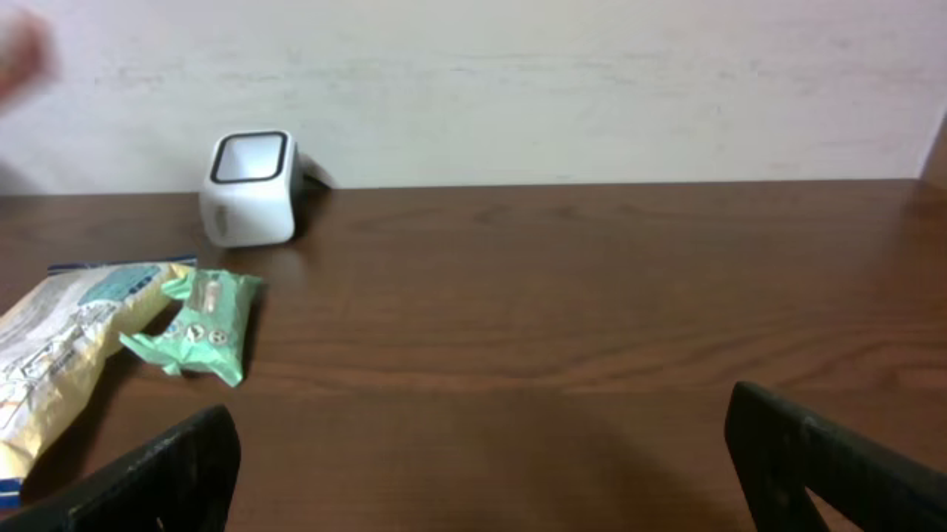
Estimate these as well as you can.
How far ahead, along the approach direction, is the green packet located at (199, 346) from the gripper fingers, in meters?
0.199 m.
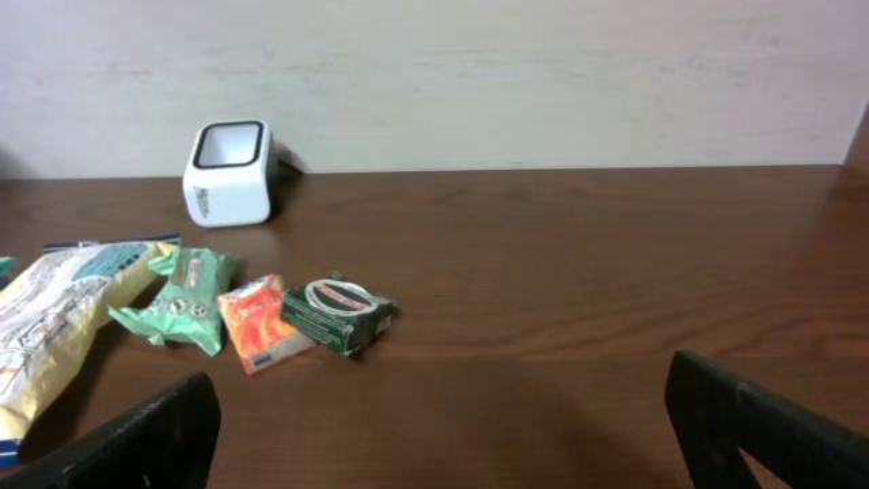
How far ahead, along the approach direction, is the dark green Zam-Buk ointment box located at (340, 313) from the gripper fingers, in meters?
0.190 m.
